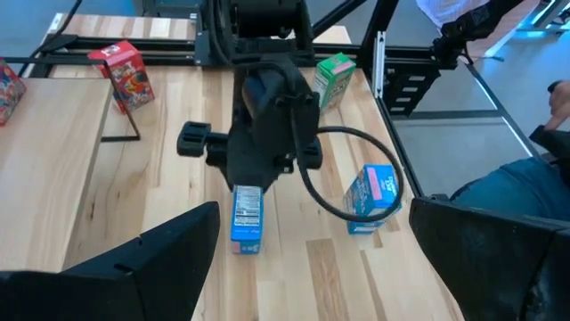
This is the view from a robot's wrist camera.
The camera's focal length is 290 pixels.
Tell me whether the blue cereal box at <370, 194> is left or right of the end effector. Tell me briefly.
For the blue cereal box at <370, 194>, it's right.
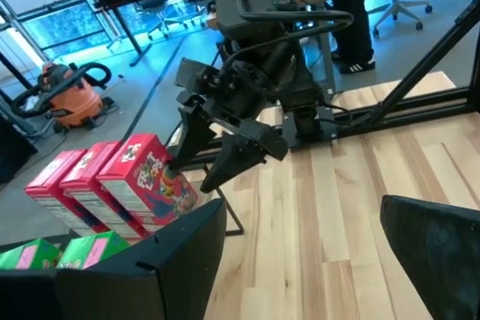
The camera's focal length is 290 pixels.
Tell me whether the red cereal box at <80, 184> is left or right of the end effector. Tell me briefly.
For the red cereal box at <80, 184>, it's left.
